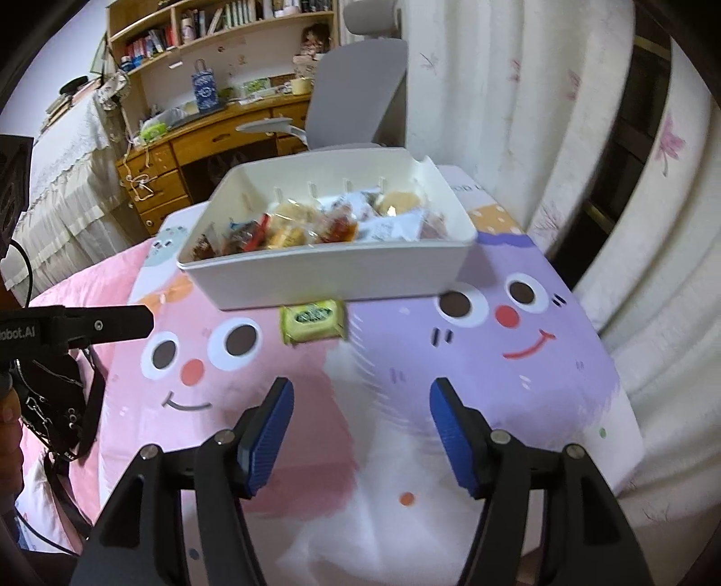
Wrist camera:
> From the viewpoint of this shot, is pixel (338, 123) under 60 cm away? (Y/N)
N.
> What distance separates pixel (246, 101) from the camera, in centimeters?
About 99.8 cm.
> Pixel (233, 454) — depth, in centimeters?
Somewhere near 7.1 cm.
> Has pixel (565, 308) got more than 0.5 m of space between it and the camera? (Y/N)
N.
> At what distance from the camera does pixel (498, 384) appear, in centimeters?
I'd say 24.4 cm.
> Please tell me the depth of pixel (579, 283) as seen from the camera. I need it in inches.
The depth is 12.4 in.
